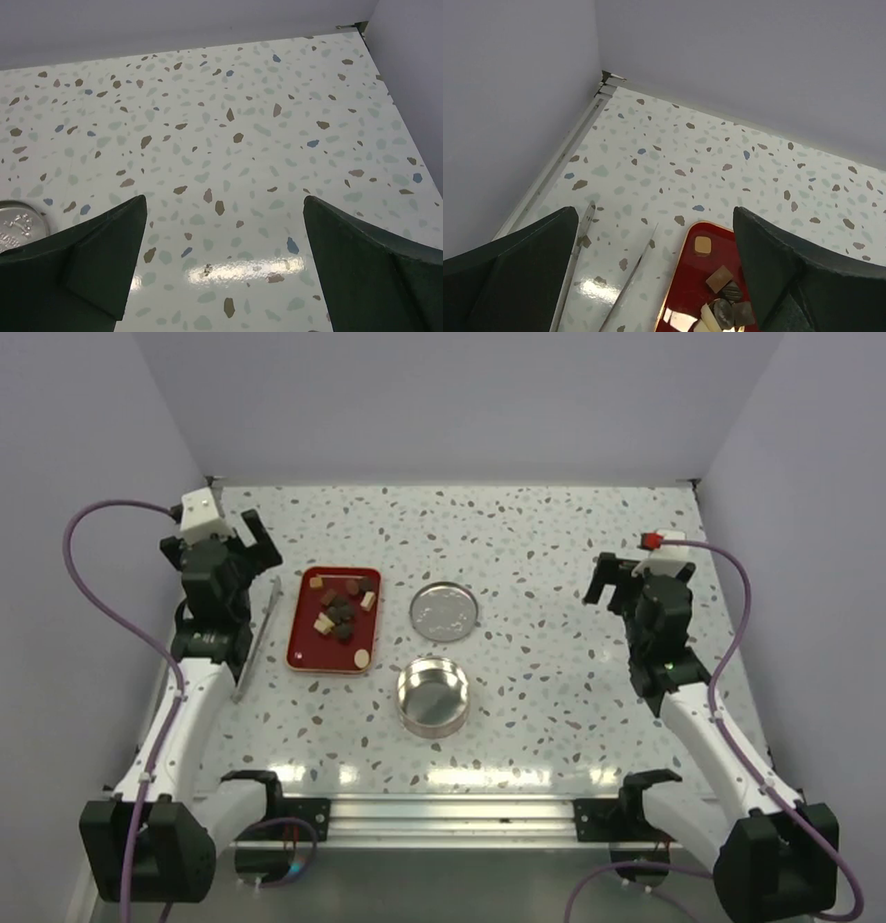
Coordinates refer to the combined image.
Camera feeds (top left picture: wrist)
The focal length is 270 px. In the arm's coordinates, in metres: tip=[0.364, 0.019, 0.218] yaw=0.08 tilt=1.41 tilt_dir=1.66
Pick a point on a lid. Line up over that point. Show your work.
Lid: pixel (17, 226)
Going straight down, the gripper lands at: (237, 272)
Error right in the image ≈ -0.289 m
Error up in the image ≈ 0.056 m
Image right, in the arm's axes = (cos(yaw), sin(yaw)) = (cos(0.08), sin(0.08)) = (0.997, 0.080)
Image up, in the arm's axes = (-sin(yaw), cos(yaw)) = (-0.080, 0.997)
Move = error right × image right + error up × image up = -0.289 × (0.997, 0.080) + 0.056 × (-0.080, 0.997) = (-0.293, 0.033) m
New position = tip + move = (0.364, 0.019) + (-0.293, 0.033) = (0.071, 0.052) m
Length of the move = √((-0.293)² + 0.033²) = 0.295 m
Lined up before the move (within 0.02 m)? 0.295 ≥ 0.02, so no
